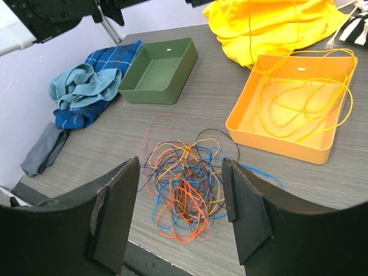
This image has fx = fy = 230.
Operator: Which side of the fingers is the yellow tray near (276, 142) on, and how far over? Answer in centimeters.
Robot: I need to move sideways to line up with the yellow tray near (276, 142), and the move is 16.1 centimeters to the right.
